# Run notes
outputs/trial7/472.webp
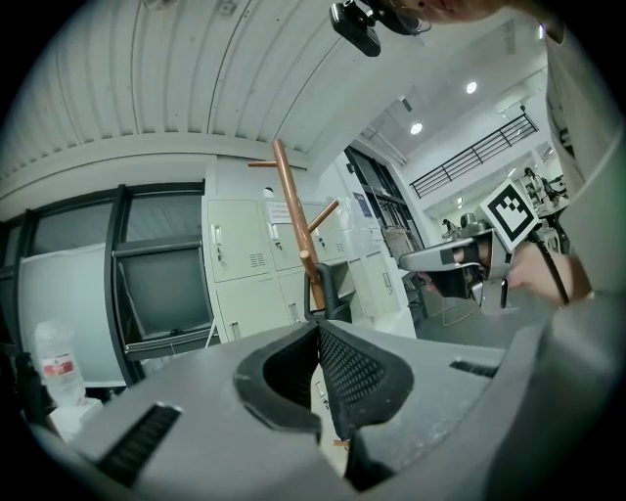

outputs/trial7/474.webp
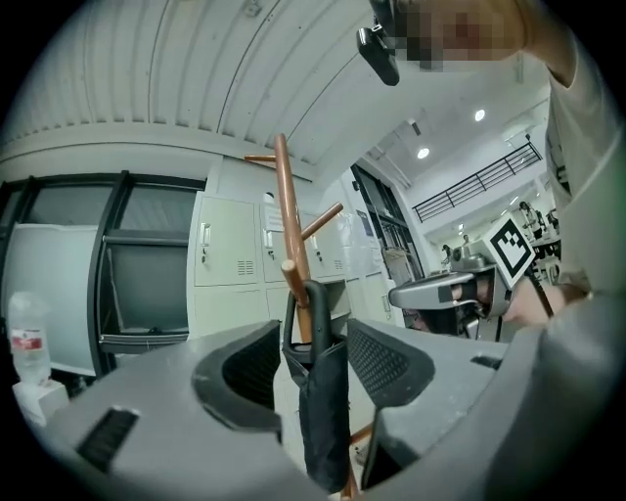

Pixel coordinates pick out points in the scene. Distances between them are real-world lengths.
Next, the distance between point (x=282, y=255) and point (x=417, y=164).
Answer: Roughly 730 centimetres
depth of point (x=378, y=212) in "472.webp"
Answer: Roughly 334 centimetres
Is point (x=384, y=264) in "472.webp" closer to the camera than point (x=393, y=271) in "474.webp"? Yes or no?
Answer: Yes
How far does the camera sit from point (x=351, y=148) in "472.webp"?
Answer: Roughly 426 centimetres
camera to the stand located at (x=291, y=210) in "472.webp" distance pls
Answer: Roughly 33 centimetres
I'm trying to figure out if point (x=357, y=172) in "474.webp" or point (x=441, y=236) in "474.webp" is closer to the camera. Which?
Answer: Point (x=357, y=172) in "474.webp"
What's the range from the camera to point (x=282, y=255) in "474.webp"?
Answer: Roughly 74 centimetres
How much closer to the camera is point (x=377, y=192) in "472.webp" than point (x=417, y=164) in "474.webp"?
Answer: 147 centimetres
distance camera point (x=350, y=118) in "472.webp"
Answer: Roughly 122 centimetres
